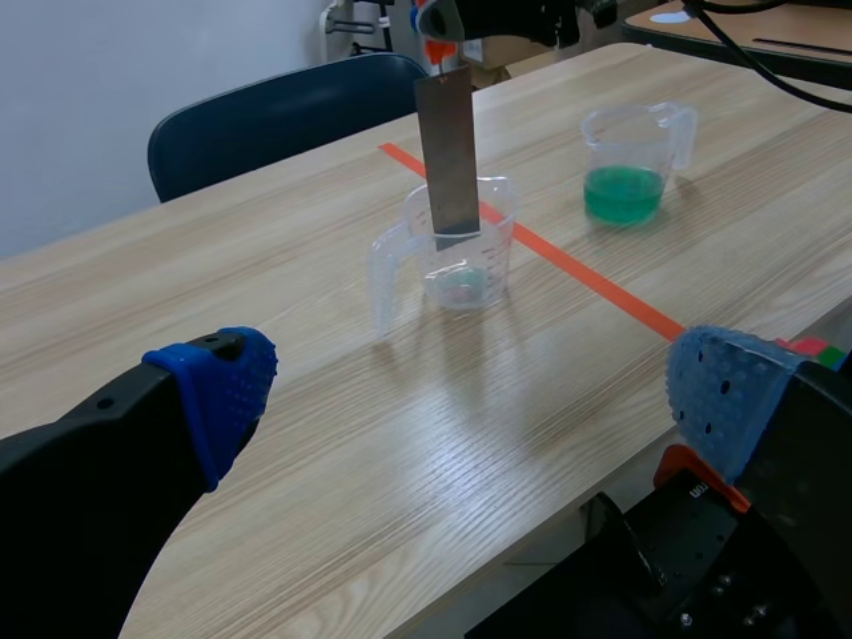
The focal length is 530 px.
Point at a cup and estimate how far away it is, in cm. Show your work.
Position in the image: (462, 269)
Edge pixels: (370, 266), (508, 249)
Size in the image = √((508 − 370)² + (266 − 249)²) = 139 px
True size ≈ 11.0 cm
Distance from the camera = focal length × true size ÷ size in the image = 530 × 11.0 ÷ 139 = 41.9 cm
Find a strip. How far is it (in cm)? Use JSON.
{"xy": [587, 276], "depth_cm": 46.3}
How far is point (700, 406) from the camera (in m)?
0.10
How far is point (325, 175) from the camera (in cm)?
66.4
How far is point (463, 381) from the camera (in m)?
0.39
